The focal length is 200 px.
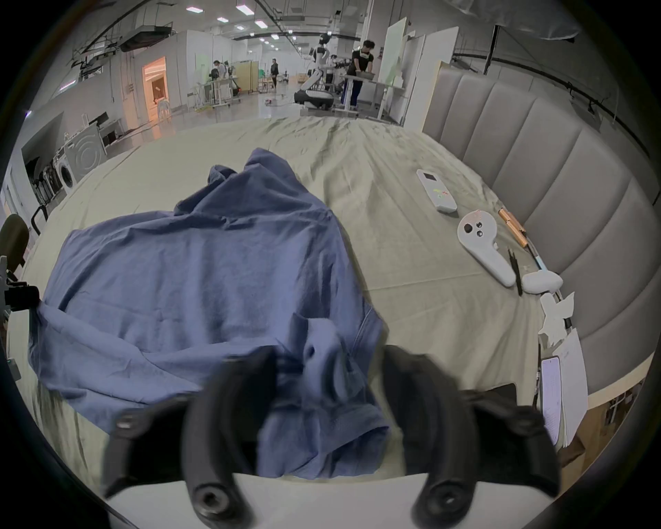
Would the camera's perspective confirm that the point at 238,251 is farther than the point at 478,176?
No

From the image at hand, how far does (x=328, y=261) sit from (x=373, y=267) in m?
0.054

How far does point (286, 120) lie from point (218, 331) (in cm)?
72.3

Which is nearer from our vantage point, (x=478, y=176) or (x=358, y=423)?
(x=358, y=423)

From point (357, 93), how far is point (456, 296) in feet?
15.059

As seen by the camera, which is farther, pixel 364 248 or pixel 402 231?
pixel 402 231

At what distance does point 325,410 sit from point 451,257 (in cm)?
24.8

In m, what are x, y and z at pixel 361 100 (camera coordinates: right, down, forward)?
(0.754, -4.052, 3.668)

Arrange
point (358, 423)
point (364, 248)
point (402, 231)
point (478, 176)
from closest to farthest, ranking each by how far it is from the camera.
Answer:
point (358, 423) < point (364, 248) < point (402, 231) < point (478, 176)

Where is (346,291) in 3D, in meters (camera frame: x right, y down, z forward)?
(0.015, 0.025, 0.182)

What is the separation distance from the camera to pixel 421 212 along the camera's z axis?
296 mm

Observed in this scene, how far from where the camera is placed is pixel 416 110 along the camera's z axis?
2030 millimetres

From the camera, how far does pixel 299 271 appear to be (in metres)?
0.189

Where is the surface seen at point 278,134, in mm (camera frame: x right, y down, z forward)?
(-148, -370, 462)

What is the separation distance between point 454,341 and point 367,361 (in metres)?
0.106

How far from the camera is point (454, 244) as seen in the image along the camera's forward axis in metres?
0.263

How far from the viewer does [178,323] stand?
0.490 feet

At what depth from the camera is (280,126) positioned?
1.677 ft

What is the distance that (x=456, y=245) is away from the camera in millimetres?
263

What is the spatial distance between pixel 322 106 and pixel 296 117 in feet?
10.260

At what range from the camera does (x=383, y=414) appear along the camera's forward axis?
0.127m

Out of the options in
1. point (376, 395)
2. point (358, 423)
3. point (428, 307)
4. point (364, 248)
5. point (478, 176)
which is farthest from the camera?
point (478, 176)

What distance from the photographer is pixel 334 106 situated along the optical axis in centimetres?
295.3
